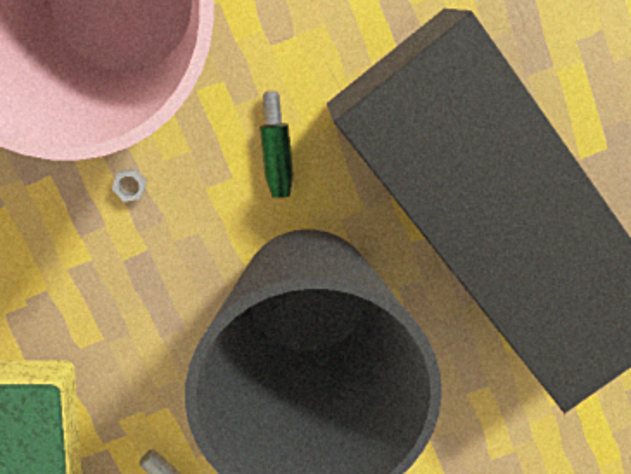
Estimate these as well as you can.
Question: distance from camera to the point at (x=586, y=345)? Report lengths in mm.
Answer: 252 mm

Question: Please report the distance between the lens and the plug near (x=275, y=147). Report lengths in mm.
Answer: 266 mm

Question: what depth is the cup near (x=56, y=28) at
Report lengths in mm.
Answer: 258 mm

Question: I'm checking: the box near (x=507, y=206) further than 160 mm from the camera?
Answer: Yes

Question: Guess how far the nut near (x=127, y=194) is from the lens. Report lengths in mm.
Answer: 276 mm

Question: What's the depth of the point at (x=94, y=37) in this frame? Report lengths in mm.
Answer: 261 mm

